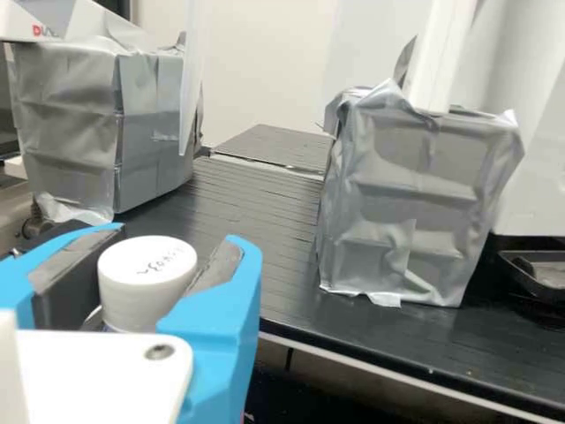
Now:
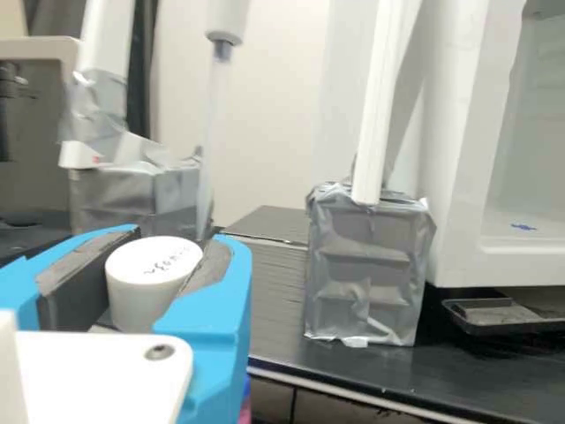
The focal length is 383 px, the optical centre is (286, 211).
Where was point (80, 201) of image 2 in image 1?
[19, 92]
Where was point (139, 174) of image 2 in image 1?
[97, 53]
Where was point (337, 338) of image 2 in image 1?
[363, 294]
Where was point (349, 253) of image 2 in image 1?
[392, 183]
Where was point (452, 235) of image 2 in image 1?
[530, 167]
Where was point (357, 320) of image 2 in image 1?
[390, 272]
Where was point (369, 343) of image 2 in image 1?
[402, 301]
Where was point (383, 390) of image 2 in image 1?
[430, 371]
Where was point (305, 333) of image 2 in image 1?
[320, 284]
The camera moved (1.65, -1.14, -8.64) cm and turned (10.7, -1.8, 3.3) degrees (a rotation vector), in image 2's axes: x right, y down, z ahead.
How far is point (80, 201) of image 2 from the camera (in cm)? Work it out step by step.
In image 1: (19, 92)
Lens distortion: small
With the camera's turn undone = (19, 92) rotated by (-10.7, 1.8, -3.3) degrees = (41, 183)
Shift in x = 41 - 80 = -39 px
Pixels from centre = 41 - 286 = -245 px
Depth = (focal length * move right - pixels from centre * move ahead) / shift = (383 * 1.65 - (-245) * (-8.64)) / (-39) = (631.95 - 2116.8) / (-39) = -1484.85 / (-39) = 38.1 cm
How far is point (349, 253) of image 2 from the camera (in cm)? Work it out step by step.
In image 1: (392, 183)
Lens distortion: small
With the camera's turn undone = (392, 183) rotated by (-10.7, 1.8, -3.3) degrees = (406, 248)
Shift in x = 406 - 349 = 57 px
Pixels from centre = 406 - 286 = 120 px
Depth = (focal length * move right - pixels from centre * move ahead) / shift = (383 * 1.65 - 120 * (-8.64)) / 57 = (631.95 - (-1036.8)) / 57 = 1668.75 / 57 = 29.3 cm
